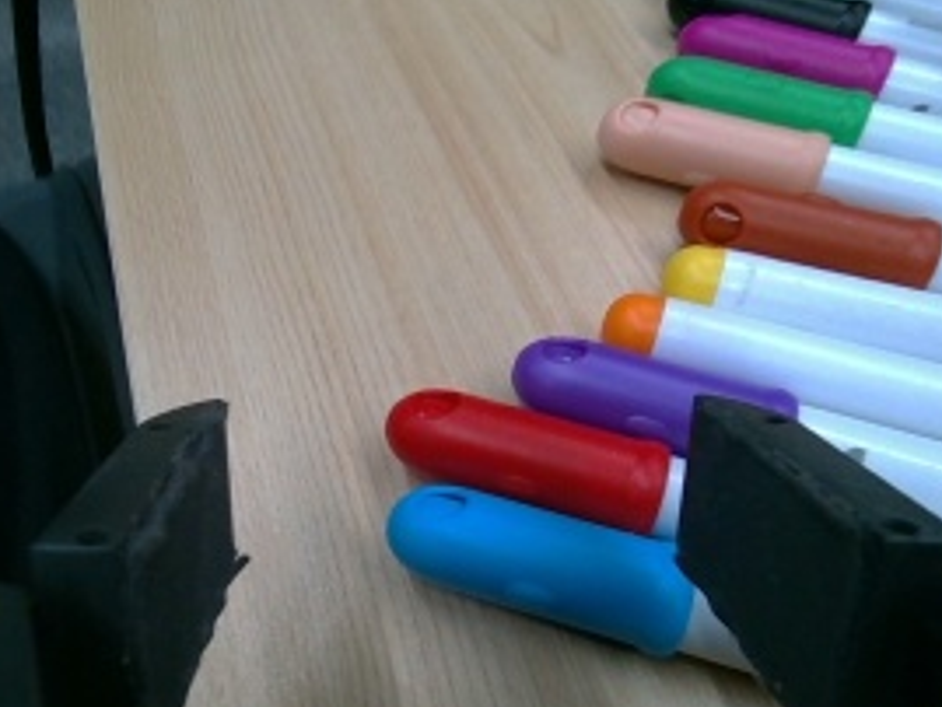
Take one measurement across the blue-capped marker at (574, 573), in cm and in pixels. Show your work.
Actual size ≈ 1.6 cm
Edges: (559, 620), (590, 524)
Apparent size = √((590 - 559)² + (620 - 524)²) = 101 px
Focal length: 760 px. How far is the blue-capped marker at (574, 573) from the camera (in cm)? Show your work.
Distance from the camera = focal length × actual size / apparent size = 760 × 1.6 / 101 = 12.0 cm
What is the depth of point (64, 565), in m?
0.062
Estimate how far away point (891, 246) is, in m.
0.145
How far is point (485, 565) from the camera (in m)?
0.120
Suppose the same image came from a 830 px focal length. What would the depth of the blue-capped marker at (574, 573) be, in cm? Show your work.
Distance from the camera = focal length × actual size / apparent size = 830 × 1.6 / 101 = 13.1 cm
